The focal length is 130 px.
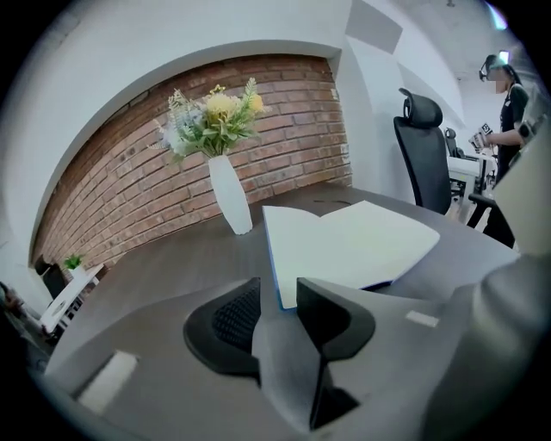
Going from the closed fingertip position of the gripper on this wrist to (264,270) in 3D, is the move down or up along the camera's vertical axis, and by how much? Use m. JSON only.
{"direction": "down", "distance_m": 0.037}

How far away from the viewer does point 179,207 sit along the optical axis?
514mm

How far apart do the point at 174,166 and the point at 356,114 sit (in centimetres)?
87.6

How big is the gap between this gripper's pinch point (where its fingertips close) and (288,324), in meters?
0.074

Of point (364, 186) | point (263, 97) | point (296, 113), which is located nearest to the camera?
point (263, 97)

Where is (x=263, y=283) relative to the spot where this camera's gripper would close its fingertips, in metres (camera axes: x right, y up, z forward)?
(-0.031, -0.050, 0.082)

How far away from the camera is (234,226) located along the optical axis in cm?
33.8

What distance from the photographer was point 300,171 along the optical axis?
0.604 meters

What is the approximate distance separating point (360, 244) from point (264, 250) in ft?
0.605

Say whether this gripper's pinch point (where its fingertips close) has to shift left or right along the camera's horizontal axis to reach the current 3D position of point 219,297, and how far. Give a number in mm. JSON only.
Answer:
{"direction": "left", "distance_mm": 46}

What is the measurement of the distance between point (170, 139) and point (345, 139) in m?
0.762

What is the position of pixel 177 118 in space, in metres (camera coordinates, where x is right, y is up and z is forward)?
(-0.197, 0.197, 0.179)

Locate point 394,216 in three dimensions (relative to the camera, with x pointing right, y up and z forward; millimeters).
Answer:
(255, 4, 229)

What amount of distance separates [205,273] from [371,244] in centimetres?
32.5

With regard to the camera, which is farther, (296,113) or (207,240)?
(296,113)

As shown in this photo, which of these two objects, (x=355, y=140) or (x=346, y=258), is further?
(x=355, y=140)

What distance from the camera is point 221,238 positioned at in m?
0.364

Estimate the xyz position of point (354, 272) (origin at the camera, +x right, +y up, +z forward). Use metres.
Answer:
(0.105, -0.075, 0.158)

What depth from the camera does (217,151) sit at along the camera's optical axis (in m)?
0.265

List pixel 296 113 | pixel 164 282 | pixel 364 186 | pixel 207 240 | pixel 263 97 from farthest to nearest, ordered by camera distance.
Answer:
pixel 364 186, pixel 296 113, pixel 263 97, pixel 207 240, pixel 164 282

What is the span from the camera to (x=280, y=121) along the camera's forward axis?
0.500 metres

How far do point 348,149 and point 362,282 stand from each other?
2.385 feet

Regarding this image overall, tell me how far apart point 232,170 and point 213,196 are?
0.962 ft

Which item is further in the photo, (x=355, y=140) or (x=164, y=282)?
(x=355, y=140)

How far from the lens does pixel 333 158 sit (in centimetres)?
62.1

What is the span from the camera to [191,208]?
0.531 m

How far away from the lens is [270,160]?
0.553 m
